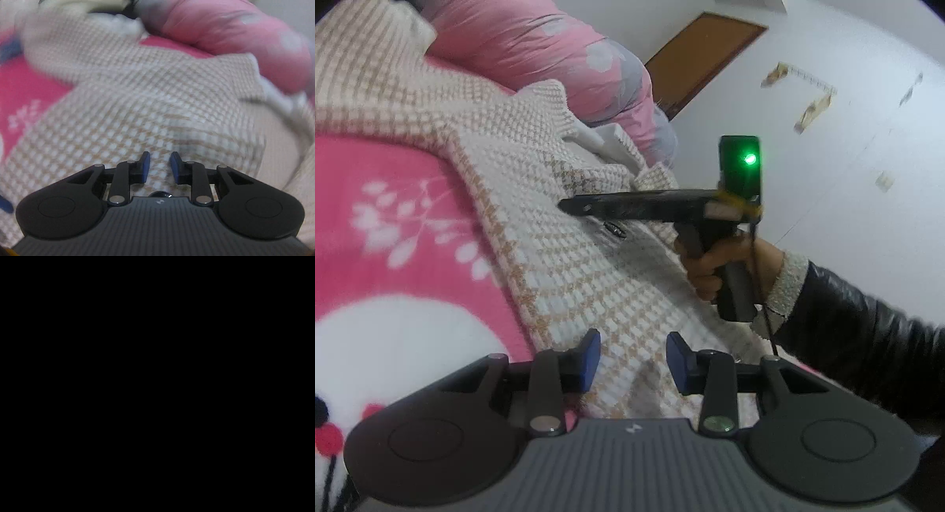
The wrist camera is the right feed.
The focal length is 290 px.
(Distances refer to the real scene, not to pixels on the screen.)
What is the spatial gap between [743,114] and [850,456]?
2110 millimetres

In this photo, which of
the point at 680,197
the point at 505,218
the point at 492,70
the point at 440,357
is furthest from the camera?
the point at 492,70

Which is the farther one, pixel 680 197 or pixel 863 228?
pixel 863 228

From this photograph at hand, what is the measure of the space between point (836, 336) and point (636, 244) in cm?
24.5

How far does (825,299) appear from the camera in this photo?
255 millimetres

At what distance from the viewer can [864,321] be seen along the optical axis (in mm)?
246

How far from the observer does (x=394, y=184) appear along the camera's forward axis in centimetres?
12.2

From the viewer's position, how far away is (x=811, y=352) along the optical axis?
0.885 feet

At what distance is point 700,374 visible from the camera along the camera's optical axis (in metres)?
0.097

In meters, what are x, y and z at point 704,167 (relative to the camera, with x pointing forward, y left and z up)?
(1.842, -0.465, 0.650)

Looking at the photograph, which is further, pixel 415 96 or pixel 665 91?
pixel 665 91

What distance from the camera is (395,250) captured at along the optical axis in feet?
0.331

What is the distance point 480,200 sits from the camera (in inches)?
6.35

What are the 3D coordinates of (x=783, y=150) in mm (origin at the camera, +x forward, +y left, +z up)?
(1507, -896, 692)

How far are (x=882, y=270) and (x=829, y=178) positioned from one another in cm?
58.3

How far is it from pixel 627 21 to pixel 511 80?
8.182 feet

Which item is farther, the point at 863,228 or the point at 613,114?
the point at 863,228

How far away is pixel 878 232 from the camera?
1.122 m

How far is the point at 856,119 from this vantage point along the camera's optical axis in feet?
4.013

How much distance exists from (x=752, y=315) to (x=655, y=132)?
2.739 feet

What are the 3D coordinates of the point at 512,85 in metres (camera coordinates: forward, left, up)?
(0.462, 0.241, 0.353)

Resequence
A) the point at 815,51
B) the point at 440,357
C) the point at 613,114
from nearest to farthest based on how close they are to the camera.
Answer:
the point at 440,357, the point at 613,114, the point at 815,51

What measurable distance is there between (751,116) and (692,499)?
2.087 meters
